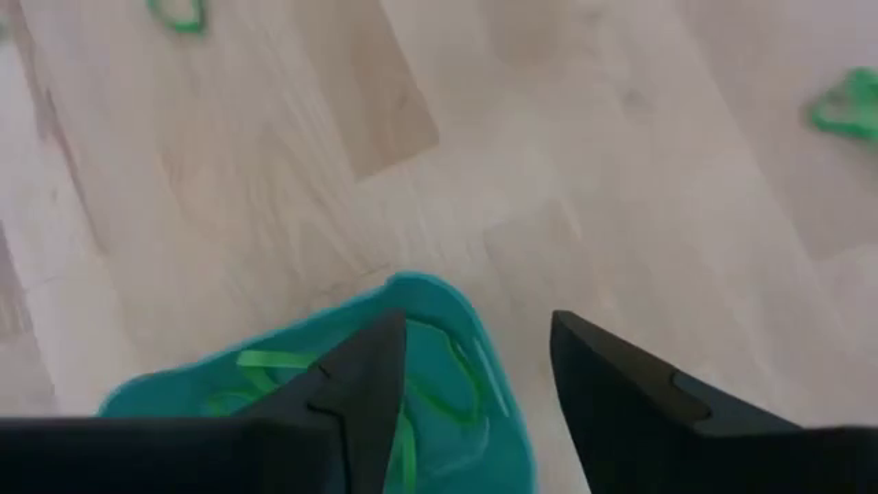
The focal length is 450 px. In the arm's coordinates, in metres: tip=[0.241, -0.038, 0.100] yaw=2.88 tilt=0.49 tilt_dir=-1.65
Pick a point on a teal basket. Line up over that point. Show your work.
Teal basket: pixel (473, 459)
Spot straight below the gripper: (485, 315)
Offset right in the picture ≈ -0.006 m
Offset up in the picture ≈ -0.067 m
Picture right, in the arm's axes = (cos(yaw), sin(yaw)) = (cos(2.88), sin(2.88)) = (-0.966, 0.259)
Picture up, in the arm's axes = (-sin(yaw), cos(yaw)) = (-0.259, -0.966)
Move = offset right · picture right + offset up · picture up = -0.006 · (-0.966, 0.259) + (-0.067) · (-0.259, -0.966) = (0.023, 0.063) m
Target = tip + move = (0.241, -0.038) + (0.023, 0.063) = (0.264, 0.025) m
Distance to move = √(0.023² + 0.063²) = 0.067 m
Lined up before the move (within 0.02 m)? 0.067 ≥ 0.02, so no
